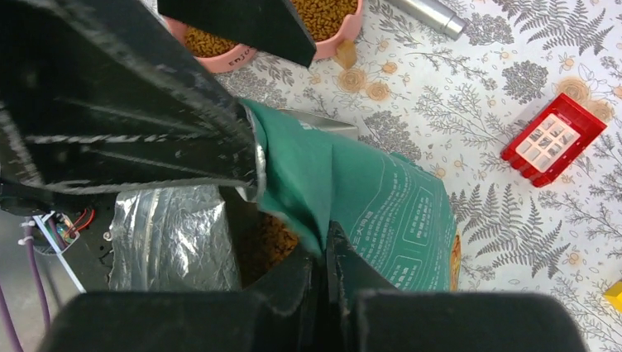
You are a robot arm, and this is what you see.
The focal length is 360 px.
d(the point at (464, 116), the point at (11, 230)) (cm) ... 67.9
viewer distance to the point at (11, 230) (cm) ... 55.2
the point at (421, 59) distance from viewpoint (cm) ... 49.7
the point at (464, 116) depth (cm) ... 46.7
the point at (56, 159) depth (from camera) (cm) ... 11.1
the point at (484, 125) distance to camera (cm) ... 46.0
